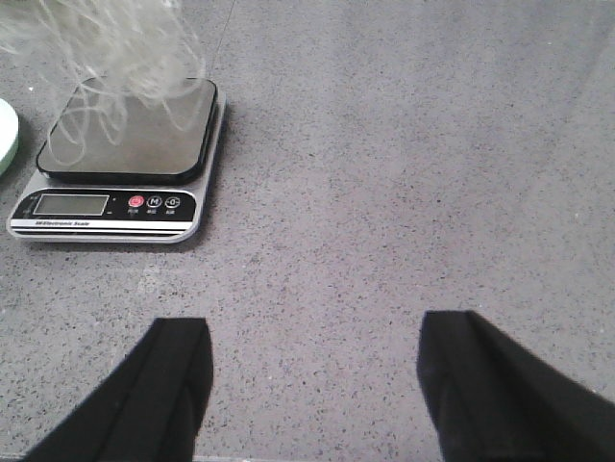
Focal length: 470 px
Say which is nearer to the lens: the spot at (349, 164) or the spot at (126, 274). The spot at (126, 274) is nearer the lens.
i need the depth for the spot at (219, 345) I'd say 12.7in.
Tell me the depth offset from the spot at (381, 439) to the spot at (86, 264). It's 3.4in deeper.
